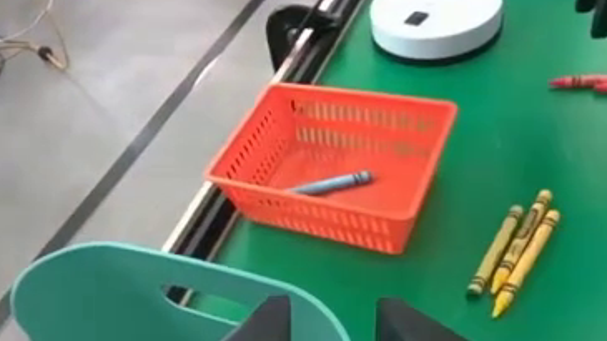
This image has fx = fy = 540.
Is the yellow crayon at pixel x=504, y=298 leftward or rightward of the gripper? Right.
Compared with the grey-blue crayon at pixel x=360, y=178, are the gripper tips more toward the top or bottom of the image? Bottom.
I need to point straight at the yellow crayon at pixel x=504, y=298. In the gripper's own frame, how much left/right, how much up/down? Right: 12.2 centimeters, then down: 9.8 centimeters.
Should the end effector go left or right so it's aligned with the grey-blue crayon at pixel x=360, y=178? Right.
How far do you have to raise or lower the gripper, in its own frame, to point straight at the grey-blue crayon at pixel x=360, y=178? Down: 5.2 centimeters.
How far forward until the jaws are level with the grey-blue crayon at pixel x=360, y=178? Roughly 30.5 centimeters.
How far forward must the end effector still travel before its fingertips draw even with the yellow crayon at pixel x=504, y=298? Roughly 19.6 centimeters.
